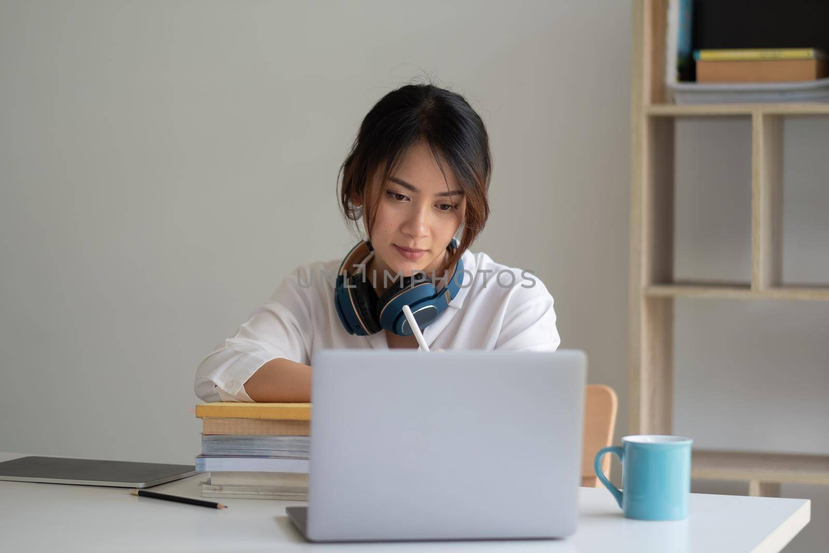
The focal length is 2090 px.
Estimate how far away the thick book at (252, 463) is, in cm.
268.3
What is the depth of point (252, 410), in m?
2.672
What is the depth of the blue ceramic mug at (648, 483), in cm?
253.3
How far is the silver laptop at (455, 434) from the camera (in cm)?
237.9
